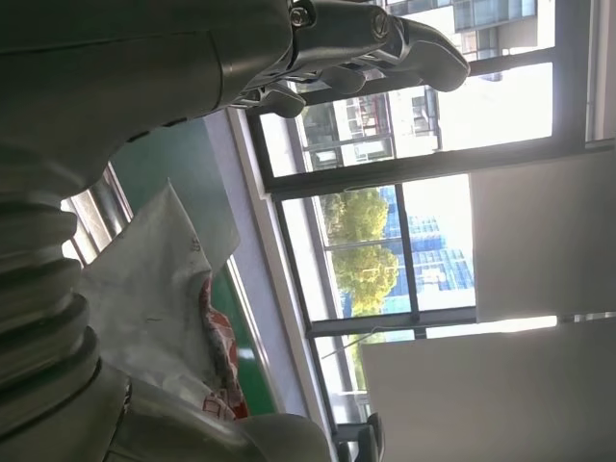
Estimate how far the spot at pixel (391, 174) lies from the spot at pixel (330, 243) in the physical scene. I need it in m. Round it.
about 0.66 metres
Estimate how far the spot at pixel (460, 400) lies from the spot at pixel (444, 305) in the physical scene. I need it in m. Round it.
about 0.65 metres
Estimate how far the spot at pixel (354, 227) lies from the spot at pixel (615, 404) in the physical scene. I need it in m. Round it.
about 2.05 metres
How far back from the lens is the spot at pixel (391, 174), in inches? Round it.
about 108 inches
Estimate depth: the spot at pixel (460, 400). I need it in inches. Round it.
about 109 inches
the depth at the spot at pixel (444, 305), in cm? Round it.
about 295 centimetres
